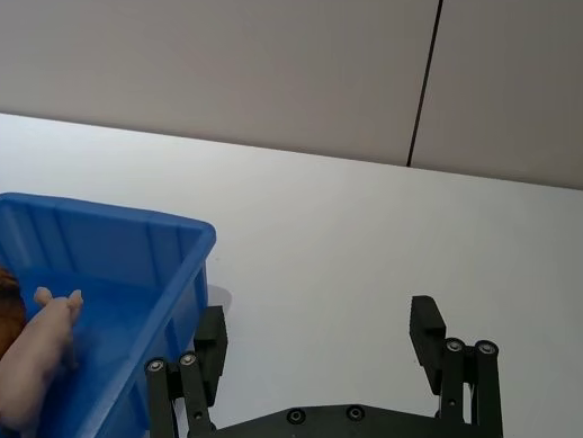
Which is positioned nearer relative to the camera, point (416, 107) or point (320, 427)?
point (320, 427)

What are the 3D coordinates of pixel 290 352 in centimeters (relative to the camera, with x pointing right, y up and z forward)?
(0.0, -9.6, 32.4)

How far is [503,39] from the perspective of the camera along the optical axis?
0.436 meters

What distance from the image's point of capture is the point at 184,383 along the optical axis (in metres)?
0.143

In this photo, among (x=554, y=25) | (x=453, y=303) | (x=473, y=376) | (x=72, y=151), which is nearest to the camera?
(x=473, y=376)

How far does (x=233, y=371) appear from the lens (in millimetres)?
311

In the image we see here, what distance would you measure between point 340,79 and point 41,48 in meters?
0.376

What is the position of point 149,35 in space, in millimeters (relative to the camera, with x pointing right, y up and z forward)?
(-167, 216, 515)

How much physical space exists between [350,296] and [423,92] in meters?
0.259

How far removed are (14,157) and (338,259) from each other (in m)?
0.395

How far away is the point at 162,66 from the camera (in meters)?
0.535

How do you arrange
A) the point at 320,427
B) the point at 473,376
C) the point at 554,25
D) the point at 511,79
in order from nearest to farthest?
the point at 320,427, the point at 473,376, the point at 554,25, the point at 511,79

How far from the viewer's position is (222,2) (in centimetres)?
47.8

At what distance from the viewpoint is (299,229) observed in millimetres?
435

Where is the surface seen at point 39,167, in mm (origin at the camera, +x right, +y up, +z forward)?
(-282, 58, 502)

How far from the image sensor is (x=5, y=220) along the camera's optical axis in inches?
13.41

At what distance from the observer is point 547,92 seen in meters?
0.455

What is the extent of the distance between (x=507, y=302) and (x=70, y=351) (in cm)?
33.0

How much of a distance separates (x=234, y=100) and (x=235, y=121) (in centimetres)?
2.6

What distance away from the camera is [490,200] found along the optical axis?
1.579 ft

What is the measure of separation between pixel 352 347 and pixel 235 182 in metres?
0.239

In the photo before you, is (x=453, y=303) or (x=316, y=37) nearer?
(x=453, y=303)
